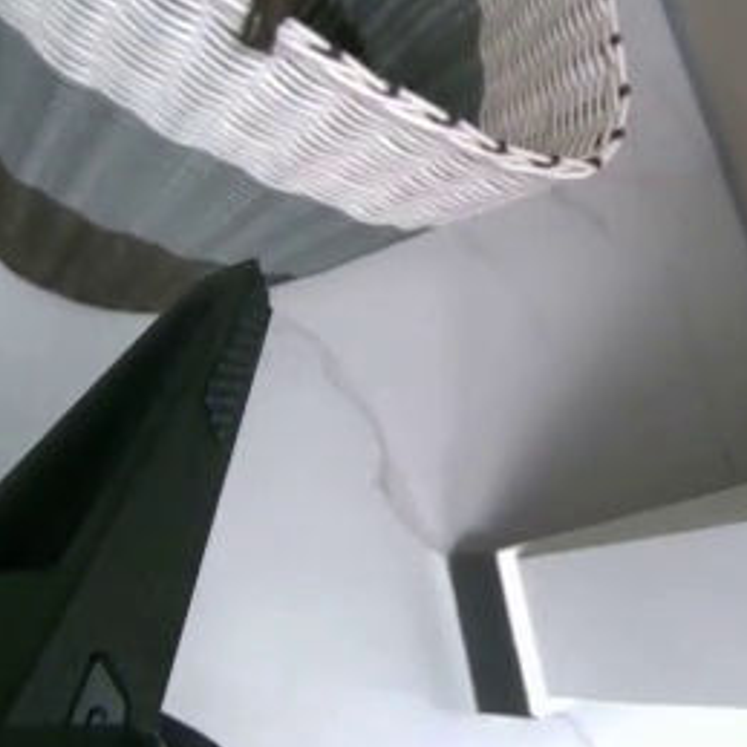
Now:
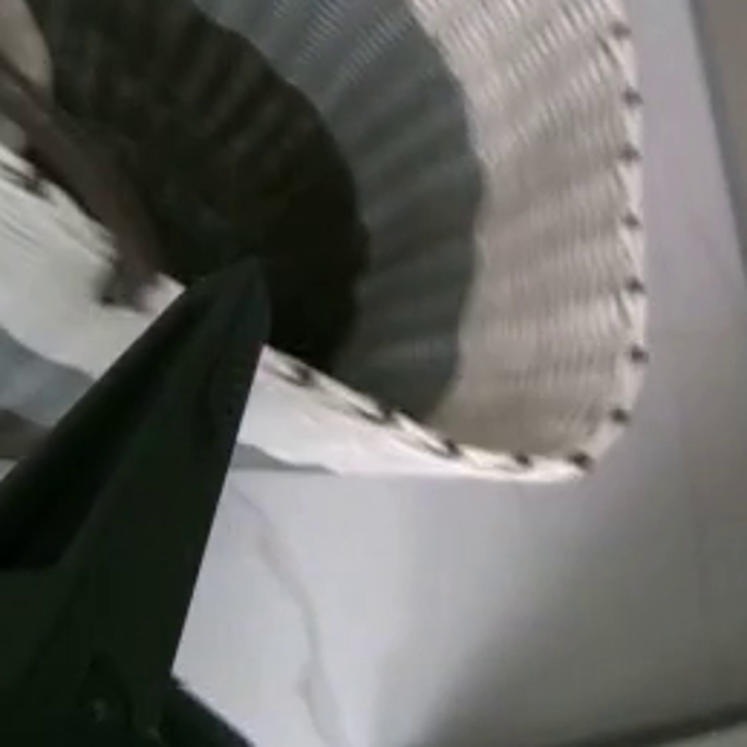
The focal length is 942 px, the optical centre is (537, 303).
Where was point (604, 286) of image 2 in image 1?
[591, 48]
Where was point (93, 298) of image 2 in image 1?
[235, 48]
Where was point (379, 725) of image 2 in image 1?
[448, 509]
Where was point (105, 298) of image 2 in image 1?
[246, 44]
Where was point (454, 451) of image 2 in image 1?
[503, 148]
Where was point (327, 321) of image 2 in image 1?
hidden
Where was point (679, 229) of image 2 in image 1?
[638, 82]
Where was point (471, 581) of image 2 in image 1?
[506, 390]
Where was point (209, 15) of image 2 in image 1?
out of view
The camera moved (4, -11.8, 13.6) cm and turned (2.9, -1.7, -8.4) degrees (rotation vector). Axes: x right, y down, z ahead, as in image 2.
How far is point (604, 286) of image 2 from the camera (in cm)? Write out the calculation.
In image 1: (591, 48)
Lens distortion: small
With the camera's turn undone = (591, 48) rotated by (-2.9, 1.7, 8.4) degrees = (651, 110)
Parallax in y = 110 − 286 = -176 px
Pixels from centre = 110 − 303 = -193 px
Depth = (focal length × move down − pixels from centre × move ahead) / parallax = (942 × (-11.8) − (-193) × 13.6) / (-176) = (-11115.6 − (-2624.8)) / (-176) = -8490.8 / (-176) = 48.2 cm
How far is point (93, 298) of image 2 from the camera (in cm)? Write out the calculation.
In image 1: (235, 48)
Lens distortion: small
With the camera's turn undone = (235, 48) rotated by (-2.9, 1.7, 8.4) degrees = (305, 62)
Parallax in y = 62 − 298 = -236 px
Pixels from centre = 62 − 303 = -241 px
Depth = (focal length × move down − pixels from centre × move ahead) / parallax = (942 × (-11.8) − (-241) × 13.6) / (-236) = (-11115.6 − (-3277.6)) / (-236) = -7838 / (-236) = 33.2 cm
